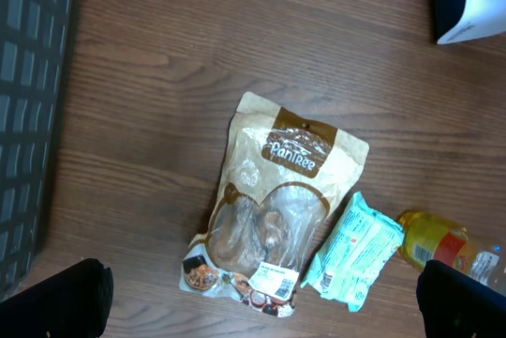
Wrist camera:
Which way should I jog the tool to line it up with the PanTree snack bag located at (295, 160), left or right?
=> right
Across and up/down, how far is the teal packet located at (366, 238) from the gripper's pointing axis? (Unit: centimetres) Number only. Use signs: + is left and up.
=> -12.4, -14.2
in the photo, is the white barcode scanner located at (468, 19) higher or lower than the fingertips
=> higher
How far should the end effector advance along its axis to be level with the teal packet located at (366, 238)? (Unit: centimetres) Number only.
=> 19.7
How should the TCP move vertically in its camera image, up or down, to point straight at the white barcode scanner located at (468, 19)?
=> up
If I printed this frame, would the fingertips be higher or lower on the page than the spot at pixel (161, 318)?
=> higher
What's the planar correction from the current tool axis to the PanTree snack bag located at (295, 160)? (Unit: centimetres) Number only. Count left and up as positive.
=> -4.4, -6.4
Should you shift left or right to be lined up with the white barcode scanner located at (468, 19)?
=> right
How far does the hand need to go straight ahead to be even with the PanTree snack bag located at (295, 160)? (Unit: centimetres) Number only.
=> 23.2
